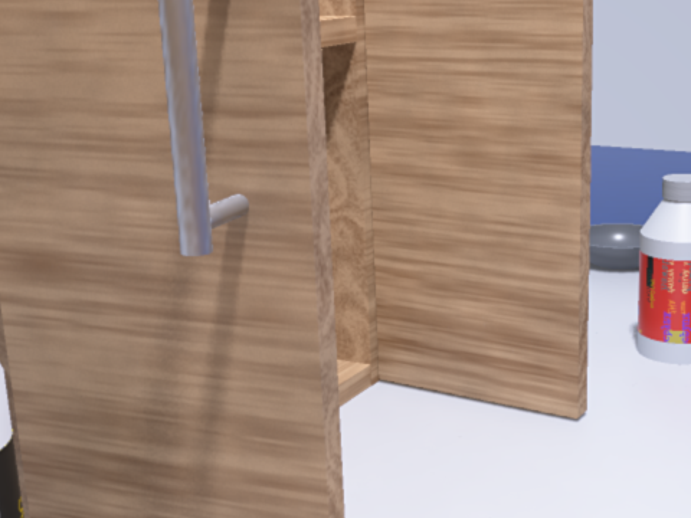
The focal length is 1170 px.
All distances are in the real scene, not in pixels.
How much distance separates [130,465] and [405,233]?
11.94 inches

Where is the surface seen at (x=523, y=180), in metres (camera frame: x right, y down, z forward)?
(0.104, -0.046, 0.680)

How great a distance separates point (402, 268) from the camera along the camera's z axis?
29.38 inches

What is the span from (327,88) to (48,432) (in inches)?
12.58

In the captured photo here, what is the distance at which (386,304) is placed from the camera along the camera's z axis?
0.760m

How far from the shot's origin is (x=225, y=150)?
424 millimetres

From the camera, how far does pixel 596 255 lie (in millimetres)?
1003

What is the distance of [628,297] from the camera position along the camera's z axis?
0.939m

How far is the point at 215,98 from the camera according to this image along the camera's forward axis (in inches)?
16.53

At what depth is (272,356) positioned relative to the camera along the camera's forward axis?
43.8 centimetres

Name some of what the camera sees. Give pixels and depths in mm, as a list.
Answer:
- bottle (681,275): 768 mm

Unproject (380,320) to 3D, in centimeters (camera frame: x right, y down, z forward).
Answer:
(2.3, 4.0, 76.6)

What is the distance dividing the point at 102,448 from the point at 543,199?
308mm

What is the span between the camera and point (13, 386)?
1.632ft
